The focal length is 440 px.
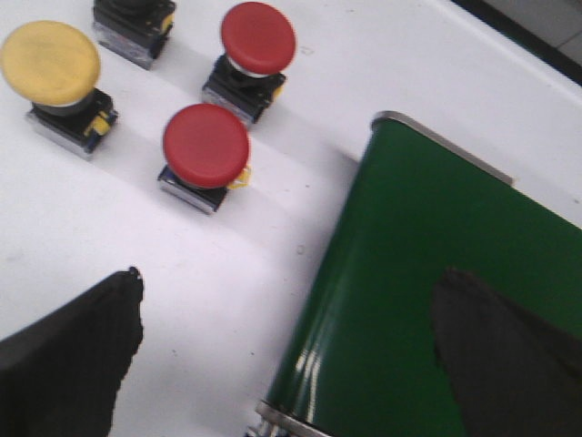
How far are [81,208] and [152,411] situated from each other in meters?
0.113

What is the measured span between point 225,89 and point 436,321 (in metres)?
0.187

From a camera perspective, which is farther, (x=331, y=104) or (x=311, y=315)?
(x=331, y=104)

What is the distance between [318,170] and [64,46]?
161mm

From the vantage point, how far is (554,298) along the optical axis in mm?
236

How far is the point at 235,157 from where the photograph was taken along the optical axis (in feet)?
0.653

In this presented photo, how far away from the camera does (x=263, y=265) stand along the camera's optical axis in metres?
0.266

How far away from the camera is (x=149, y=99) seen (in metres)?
0.273

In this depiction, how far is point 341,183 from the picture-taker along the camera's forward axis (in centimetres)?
29.6

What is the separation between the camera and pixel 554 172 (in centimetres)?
35.2

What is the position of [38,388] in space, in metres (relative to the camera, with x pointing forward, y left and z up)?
(0.069, 0.039, -0.029)

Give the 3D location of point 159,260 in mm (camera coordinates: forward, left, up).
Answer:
(250, 74, -35)

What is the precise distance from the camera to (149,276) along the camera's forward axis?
246 mm

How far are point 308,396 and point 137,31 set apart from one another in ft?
0.672

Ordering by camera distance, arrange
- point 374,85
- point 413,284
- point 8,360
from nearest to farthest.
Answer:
point 8,360 → point 413,284 → point 374,85

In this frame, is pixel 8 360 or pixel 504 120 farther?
pixel 504 120

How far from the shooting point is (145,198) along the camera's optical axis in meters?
0.257

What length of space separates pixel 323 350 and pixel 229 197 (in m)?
0.115

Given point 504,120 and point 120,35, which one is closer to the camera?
point 120,35

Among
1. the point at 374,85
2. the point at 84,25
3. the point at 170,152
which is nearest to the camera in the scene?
the point at 170,152

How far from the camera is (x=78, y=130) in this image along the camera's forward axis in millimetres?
222

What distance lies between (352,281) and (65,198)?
0.525 feet

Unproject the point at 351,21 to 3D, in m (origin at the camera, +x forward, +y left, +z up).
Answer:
(0.334, -0.044, 0.132)
